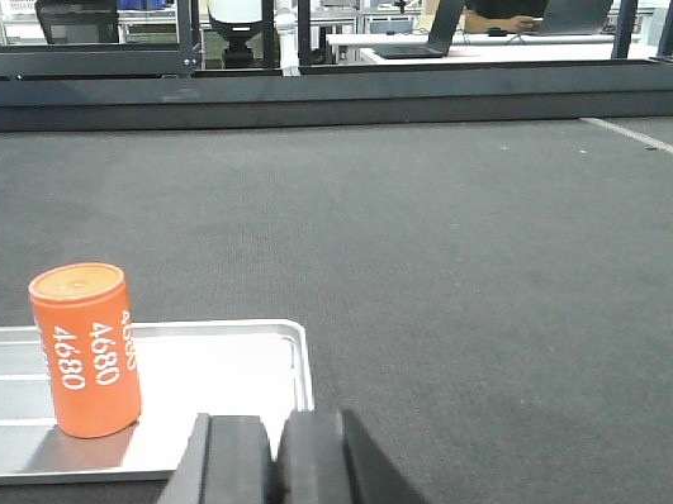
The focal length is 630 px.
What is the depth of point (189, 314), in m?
0.45
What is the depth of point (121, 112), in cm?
102.0
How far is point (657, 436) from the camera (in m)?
0.32
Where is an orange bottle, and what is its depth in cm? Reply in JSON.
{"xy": [80, 300], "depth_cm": 30.0}
